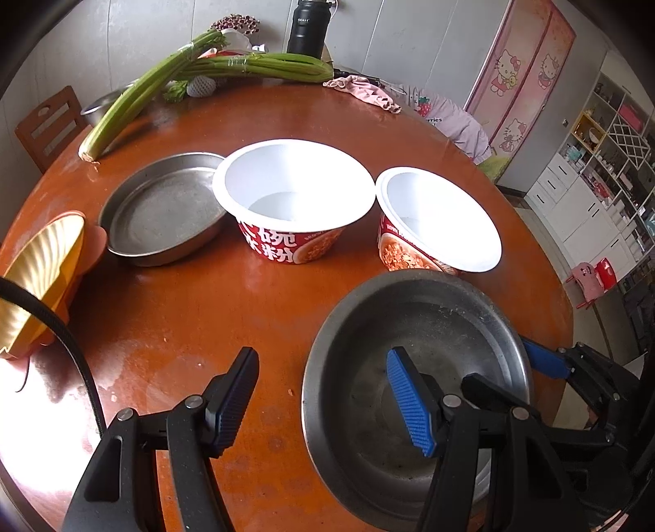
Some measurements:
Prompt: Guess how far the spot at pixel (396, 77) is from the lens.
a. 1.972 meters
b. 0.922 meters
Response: b. 0.922 meters

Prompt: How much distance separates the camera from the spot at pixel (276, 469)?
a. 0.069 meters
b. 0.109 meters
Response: b. 0.109 meters

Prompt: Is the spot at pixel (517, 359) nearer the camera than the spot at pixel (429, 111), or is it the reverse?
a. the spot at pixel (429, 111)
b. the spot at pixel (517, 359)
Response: b. the spot at pixel (517, 359)

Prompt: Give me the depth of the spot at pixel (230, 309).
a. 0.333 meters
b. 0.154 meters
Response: b. 0.154 meters

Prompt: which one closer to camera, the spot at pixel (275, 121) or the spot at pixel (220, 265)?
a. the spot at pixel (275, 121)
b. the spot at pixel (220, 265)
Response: b. the spot at pixel (220, 265)

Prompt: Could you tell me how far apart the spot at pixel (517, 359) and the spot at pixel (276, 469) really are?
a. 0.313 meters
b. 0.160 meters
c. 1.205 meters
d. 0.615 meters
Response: b. 0.160 meters

